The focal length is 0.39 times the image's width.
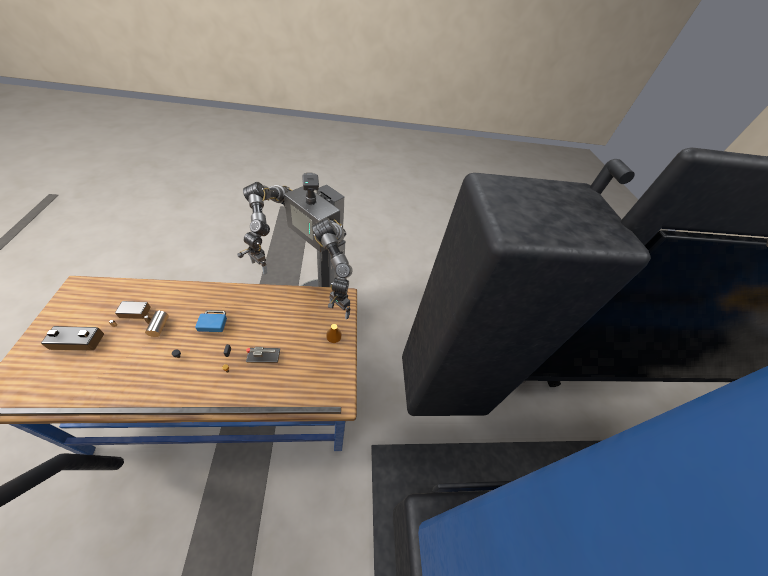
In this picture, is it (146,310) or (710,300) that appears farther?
(146,310)

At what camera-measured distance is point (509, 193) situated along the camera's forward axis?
114.1cm

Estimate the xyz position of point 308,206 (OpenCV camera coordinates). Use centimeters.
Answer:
(-47.5, -51.2, 201.4)

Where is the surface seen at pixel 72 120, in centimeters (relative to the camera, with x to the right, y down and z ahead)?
(-458.0, -246.3, 471.0)

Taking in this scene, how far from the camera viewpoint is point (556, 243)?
983mm

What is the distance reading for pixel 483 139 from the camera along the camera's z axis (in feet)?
20.207

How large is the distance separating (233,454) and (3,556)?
1183mm

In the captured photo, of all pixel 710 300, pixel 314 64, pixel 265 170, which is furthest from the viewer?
pixel 314 64

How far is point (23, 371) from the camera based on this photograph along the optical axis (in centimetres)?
158.0

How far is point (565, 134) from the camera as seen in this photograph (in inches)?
256.35

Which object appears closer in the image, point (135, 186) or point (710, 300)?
point (710, 300)

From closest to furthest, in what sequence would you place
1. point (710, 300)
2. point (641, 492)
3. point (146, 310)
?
point (641, 492), point (710, 300), point (146, 310)

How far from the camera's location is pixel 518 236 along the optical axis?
980 mm

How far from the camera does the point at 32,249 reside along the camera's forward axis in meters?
3.109

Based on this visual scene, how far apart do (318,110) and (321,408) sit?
588.1cm

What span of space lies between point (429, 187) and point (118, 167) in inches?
163.32

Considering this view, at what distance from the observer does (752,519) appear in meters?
0.335

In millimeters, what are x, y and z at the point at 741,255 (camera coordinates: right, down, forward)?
(1322, -120, 1184)

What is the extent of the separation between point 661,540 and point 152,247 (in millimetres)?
4078

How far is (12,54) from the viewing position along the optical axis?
5.080 meters

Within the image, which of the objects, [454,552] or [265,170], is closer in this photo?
[454,552]

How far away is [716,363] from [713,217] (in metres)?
1.397

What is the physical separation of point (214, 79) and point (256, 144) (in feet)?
5.656
